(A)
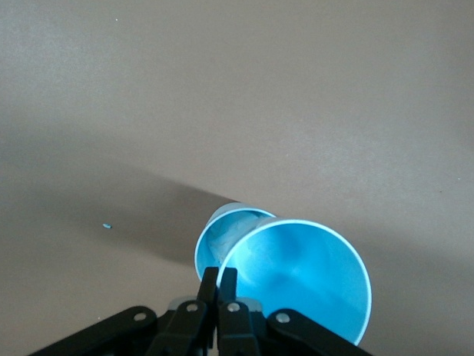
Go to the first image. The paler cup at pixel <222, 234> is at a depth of 26.6 centimeters.
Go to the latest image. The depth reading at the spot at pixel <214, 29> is 27.8 centimeters.
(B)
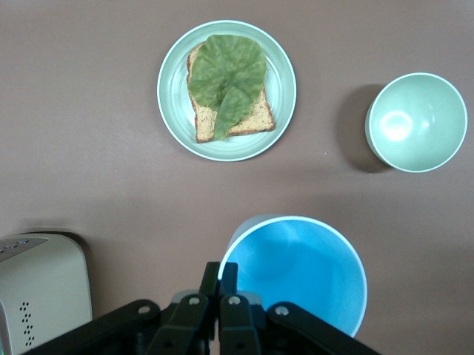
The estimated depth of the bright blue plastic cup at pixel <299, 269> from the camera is 20.6 centimeters.
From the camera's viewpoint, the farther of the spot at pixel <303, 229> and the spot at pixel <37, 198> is the spot at pixel <37, 198>.
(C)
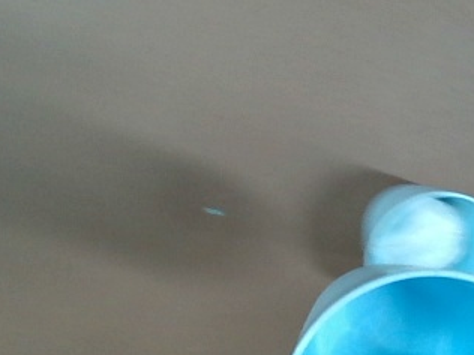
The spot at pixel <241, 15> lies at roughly 35.5 centimeters from the camera.
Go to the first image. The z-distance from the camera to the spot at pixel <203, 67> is 28.0 centimeters.
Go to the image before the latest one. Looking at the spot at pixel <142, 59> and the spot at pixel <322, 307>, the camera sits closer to the spot at pixel <322, 307>.
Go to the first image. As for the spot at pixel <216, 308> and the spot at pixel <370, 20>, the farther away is the spot at pixel <370, 20>.
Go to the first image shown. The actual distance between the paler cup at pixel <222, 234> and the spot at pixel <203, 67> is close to 15.6 centimeters.
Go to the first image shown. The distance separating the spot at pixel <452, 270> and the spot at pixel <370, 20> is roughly 28.0 centimeters.
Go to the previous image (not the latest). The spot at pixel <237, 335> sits 8.9 centimeters from the camera.
